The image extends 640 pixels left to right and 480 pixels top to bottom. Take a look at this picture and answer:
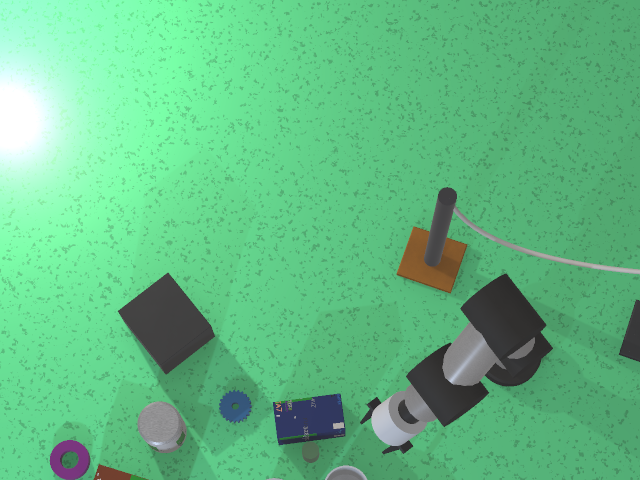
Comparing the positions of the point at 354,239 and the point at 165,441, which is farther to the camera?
the point at 354,239

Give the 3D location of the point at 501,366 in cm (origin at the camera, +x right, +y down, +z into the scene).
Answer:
(31.6, 22.0, 270.7)

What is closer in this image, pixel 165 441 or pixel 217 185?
pixel 165 441

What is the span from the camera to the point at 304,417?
2.65 meters

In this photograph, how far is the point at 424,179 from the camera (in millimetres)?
2844

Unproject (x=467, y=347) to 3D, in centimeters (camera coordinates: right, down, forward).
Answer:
(21.2, 15.5, 223.9)

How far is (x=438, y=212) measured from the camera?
2470 millimetres

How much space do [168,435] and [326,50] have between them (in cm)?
79.2

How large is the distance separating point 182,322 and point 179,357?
0.227 ft

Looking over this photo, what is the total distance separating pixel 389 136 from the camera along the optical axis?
9.404ft

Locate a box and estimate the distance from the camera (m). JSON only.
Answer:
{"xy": [309, 419], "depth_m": 2.649}

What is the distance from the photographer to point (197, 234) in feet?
9.25

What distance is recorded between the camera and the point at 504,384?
2.72 metres

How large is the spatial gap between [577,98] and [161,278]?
0.84m

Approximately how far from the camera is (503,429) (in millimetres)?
2721

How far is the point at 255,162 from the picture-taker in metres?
2.85

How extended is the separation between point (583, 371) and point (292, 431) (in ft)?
1.74

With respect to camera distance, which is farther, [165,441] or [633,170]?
[633,170]
